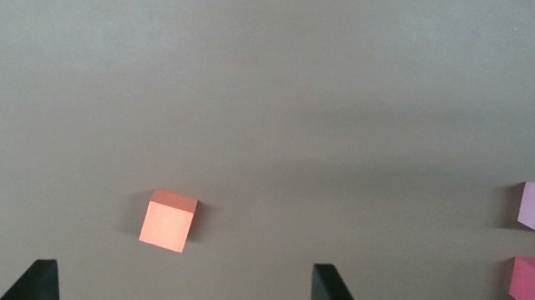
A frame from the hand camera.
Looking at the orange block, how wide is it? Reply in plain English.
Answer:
I'd say 61 mm.
